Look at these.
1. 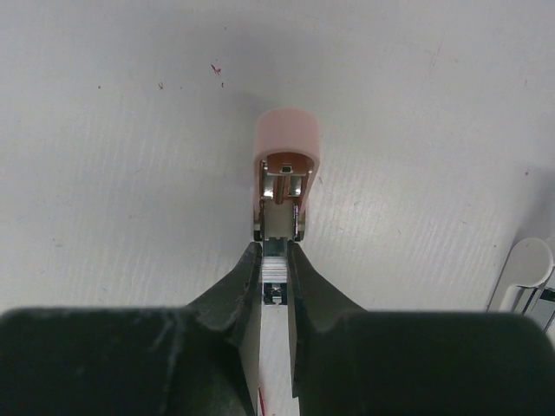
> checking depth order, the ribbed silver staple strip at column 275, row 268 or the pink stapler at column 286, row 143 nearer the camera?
the pink stapler
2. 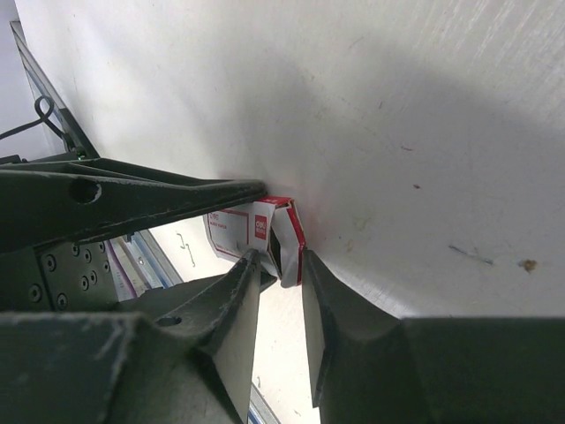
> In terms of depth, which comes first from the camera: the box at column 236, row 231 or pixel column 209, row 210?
pixel column 209, row 210
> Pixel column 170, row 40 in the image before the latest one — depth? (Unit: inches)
6 inches
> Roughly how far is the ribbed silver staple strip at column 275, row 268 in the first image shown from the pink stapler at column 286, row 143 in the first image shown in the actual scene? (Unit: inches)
3 inches
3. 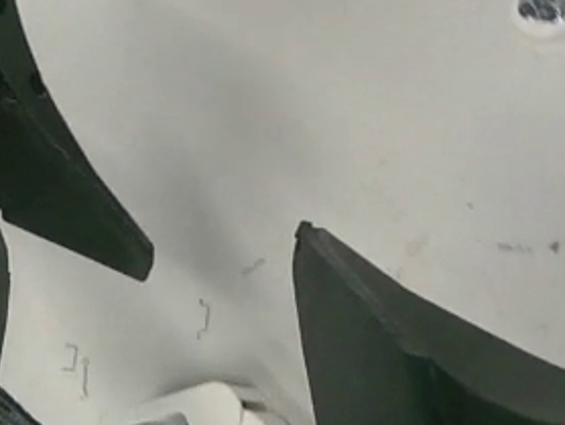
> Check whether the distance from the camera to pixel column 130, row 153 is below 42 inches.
yes
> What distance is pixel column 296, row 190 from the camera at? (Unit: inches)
15 inches
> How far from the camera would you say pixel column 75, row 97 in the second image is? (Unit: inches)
15 inches
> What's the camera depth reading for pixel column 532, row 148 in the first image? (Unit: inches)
7 inches
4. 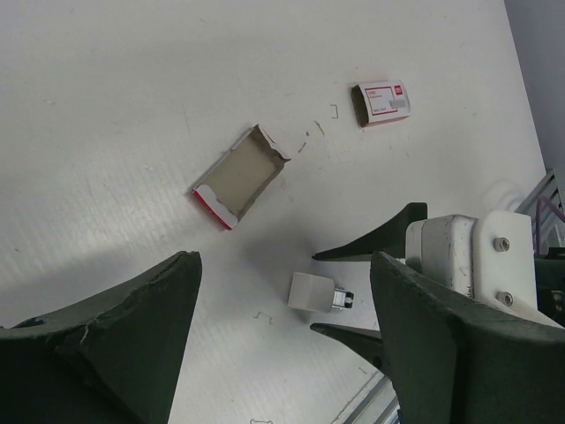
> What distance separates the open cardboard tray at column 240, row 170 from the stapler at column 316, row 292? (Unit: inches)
4 inches
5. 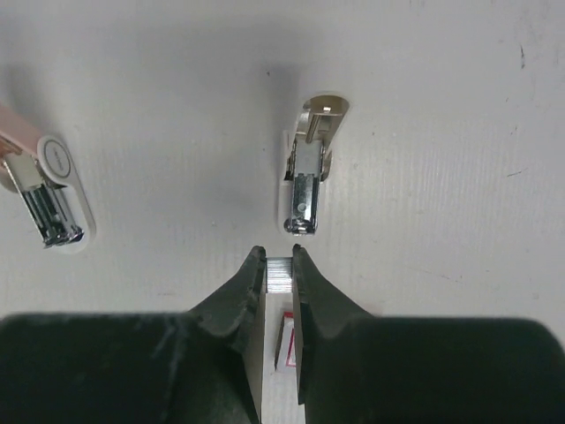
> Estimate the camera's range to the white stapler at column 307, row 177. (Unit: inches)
7 inches
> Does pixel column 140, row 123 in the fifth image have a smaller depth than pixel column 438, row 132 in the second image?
no
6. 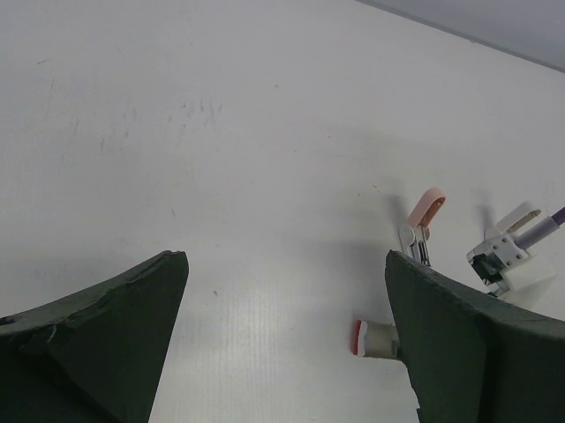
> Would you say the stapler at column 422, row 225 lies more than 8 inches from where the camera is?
yes
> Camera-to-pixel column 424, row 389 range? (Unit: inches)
4 inches
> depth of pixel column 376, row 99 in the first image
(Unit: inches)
7 inches
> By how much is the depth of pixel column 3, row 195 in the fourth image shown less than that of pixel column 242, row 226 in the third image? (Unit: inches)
8 inches
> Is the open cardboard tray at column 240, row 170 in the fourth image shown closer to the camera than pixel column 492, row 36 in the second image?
no
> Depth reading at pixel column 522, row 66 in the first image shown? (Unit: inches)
7 inches
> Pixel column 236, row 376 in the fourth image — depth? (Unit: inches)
10 inches
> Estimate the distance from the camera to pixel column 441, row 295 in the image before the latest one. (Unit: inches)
9 inches
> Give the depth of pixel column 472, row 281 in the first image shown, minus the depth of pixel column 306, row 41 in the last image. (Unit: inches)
-11 inches
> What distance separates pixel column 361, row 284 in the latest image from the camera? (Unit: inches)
16 inches
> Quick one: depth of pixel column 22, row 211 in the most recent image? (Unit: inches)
12 inches
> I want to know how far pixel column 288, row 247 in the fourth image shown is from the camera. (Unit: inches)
11 inches
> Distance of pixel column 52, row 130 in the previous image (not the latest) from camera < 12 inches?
yes
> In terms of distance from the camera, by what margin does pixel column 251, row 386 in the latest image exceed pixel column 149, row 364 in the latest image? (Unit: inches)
9 inches
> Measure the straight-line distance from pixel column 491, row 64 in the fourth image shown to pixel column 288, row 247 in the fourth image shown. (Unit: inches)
18 inches
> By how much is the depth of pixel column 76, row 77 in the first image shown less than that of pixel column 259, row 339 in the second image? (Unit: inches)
3 inches
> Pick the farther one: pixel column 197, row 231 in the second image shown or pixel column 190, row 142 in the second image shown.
pixel column 197, row 231 in the second image shown
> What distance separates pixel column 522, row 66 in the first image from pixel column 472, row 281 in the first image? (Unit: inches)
5 inches
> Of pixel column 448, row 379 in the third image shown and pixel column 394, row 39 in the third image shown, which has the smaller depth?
pixel column 448, row 379 in the third image shown
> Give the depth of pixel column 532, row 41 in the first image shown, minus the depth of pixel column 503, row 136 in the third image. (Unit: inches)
-7 inches
